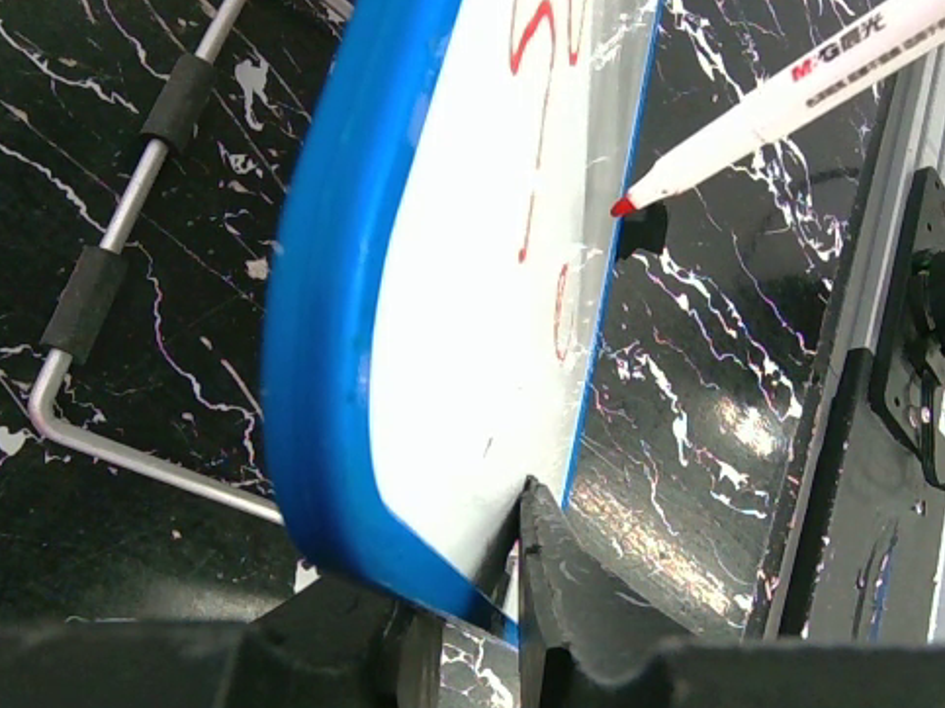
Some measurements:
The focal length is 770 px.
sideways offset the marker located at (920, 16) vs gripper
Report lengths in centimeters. Right: 6.8 centimeters.
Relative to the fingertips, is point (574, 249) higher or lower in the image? Higher.
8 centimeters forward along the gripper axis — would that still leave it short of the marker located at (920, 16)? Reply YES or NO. NO.
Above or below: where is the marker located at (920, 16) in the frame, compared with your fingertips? Above.
